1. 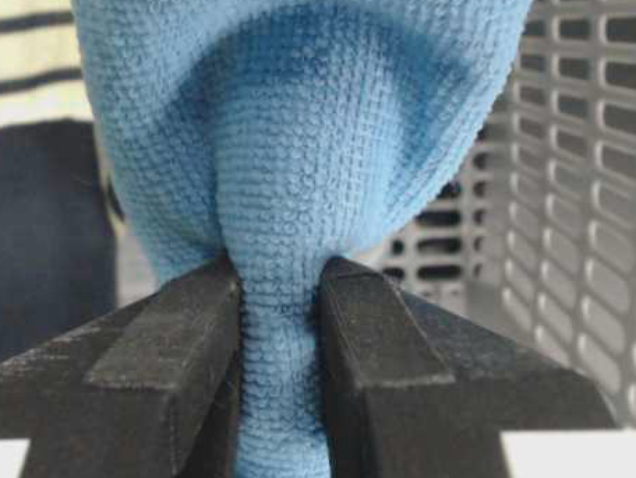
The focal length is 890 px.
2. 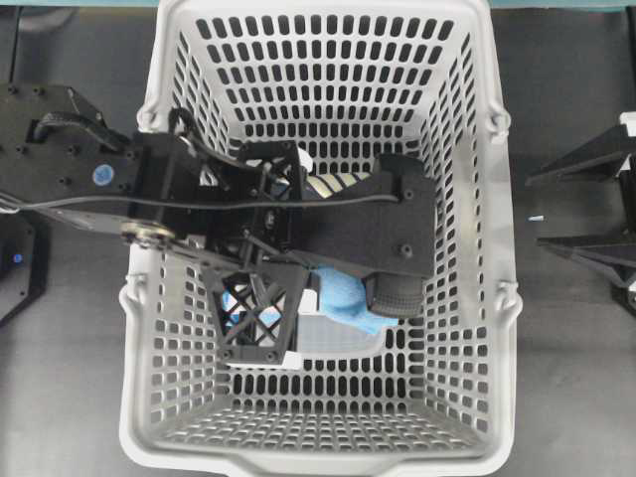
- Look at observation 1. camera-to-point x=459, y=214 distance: 446 mm
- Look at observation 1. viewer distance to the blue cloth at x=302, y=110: 134 mm
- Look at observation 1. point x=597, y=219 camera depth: 348 mm
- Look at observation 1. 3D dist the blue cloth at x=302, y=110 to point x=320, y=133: 4 mm
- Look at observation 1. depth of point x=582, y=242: 358 mm
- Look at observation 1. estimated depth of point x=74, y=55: 299 mm
